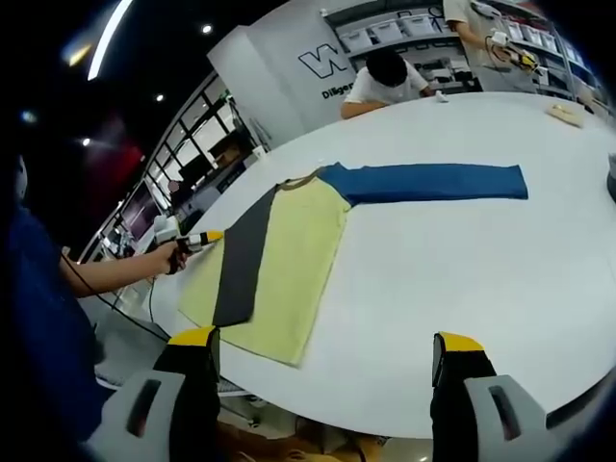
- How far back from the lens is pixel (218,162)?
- Close to 2.41 m.
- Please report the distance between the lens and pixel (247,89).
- 2.09 m or so.
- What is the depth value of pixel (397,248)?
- Roughly 0.23 m.
